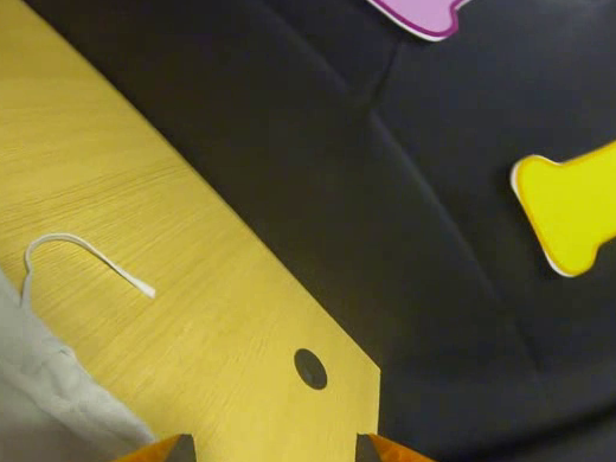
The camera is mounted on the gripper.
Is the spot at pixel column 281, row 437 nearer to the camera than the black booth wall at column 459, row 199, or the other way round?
The spot at pixel column 281, row 437.

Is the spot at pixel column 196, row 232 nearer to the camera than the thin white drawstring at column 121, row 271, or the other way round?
The thin white drawstring at column 121, row 271.

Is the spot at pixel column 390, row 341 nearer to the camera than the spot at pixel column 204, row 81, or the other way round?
The spot at pixel column 204, row 81.

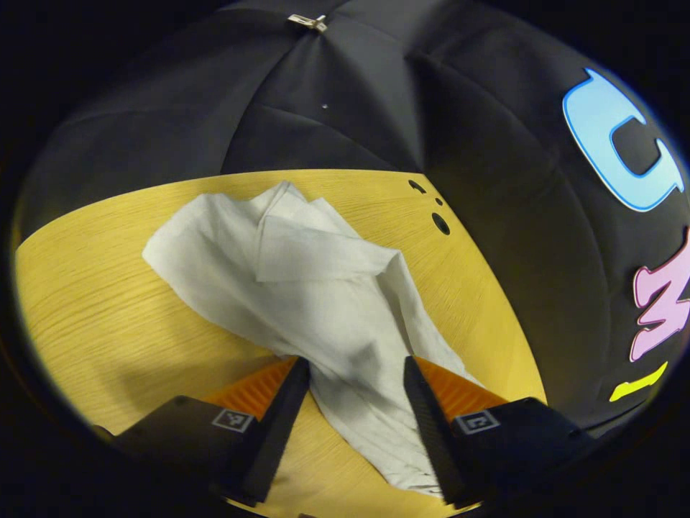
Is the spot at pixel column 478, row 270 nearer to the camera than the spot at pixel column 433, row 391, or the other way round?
The spot at pixel column 433, row 391.

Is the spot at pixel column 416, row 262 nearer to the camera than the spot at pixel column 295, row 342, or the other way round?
The spot at pixel column 295, row 342.

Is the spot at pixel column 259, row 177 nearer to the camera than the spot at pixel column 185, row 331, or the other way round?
The spot at pixel column 185, row 331.

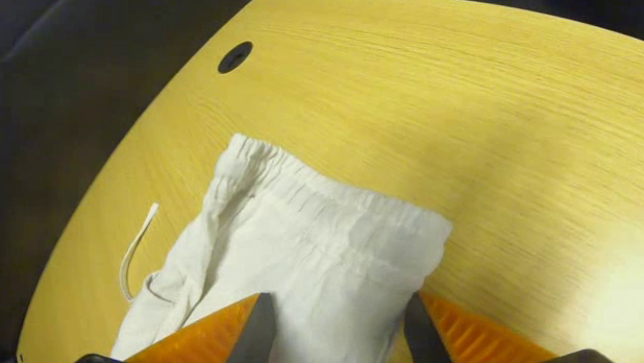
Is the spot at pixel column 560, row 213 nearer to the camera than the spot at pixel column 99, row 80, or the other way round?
The spot at pixel column 560, row 213.

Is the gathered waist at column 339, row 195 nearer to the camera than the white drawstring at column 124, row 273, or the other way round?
The gathered waist.

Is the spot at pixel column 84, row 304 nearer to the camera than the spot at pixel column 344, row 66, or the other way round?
The spot at pixel column 344, row 66.

